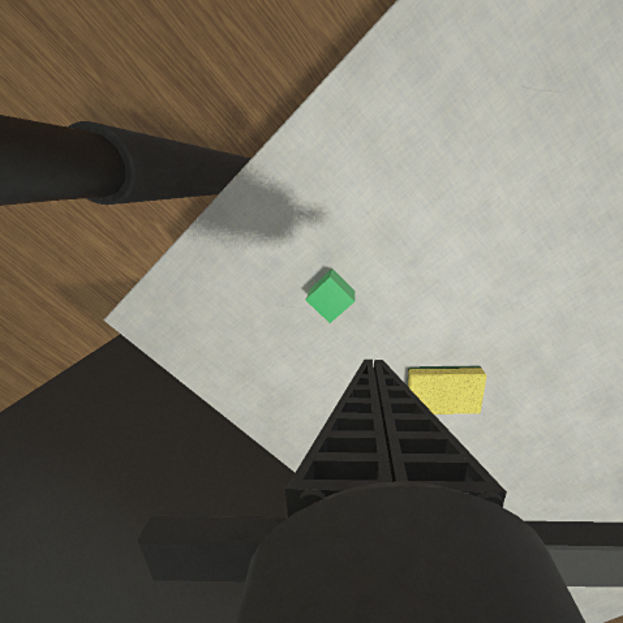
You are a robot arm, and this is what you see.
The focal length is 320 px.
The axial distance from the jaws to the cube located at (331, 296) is 0.263 meters.
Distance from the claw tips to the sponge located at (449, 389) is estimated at 0.379 meters.
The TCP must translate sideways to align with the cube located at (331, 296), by 0.035 meters to the left.
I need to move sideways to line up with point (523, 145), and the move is 0.193 meters to the right.
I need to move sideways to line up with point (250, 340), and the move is 0.161 meters to the left.
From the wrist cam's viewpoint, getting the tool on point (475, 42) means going up.
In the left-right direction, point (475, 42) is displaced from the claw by 0.122 meters to the right.
